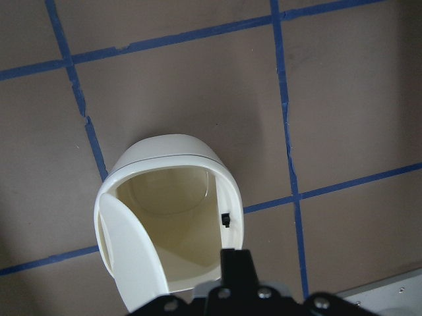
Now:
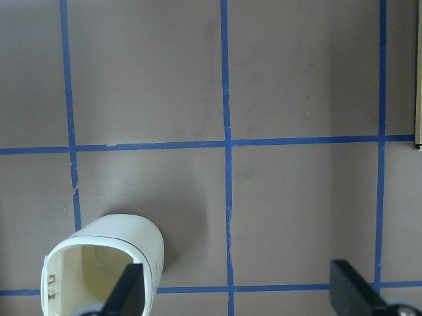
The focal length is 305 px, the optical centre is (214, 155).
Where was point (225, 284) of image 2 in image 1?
[290, 194]
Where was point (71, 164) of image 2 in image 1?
[72, 83]
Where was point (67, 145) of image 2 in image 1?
[59, 58]
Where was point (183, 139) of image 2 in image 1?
[218, 21]
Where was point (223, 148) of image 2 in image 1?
[271, 26]
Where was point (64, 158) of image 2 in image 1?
[59, 76]
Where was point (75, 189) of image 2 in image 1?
[86, 117]
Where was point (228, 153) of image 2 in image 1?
[277, 31]
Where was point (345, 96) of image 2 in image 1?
out of view
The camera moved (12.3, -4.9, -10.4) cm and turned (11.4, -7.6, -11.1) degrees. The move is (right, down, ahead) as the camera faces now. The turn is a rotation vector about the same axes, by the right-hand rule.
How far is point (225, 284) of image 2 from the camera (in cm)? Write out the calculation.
Same point in image 1: (290, 194)
Lens distortion: small
Corrected for the turn = (290, 194) rotated by (-11.4, 7.6, 11.1) degrees = (324, 281)
Disparity in x = 324 - 225 = 99 px
Pixels from centre = 324 - 214 = 110 px
Depth = (focal length * move right - pixels from centre * move ahead) / disparity = (305 * 12.3 - 110 * (-10.4)) / 99 = (3751.5 - (-1144)) / 99 = 4895.5 / 99 = 49.4 cm
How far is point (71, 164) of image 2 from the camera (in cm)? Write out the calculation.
Same point in image 1: (72, 83)
Lens distortion: small
Corrected for the turn = (72, 83) rotated by (-11.4, 7.6, 11.1) degrees = (132, 127)
Disparity in x = 132 - 71 = 61 px
Pixels from centre = 132 - 214 = -82 px
Depth = (focal length * move right - pixels from centre * move ahead) / disparity = (305 * 12.3 - (-82) * (-10.4)) / 61 = (3751.5 - 852.8) / 61 = 2898.7 / 61 = 47.5 cm
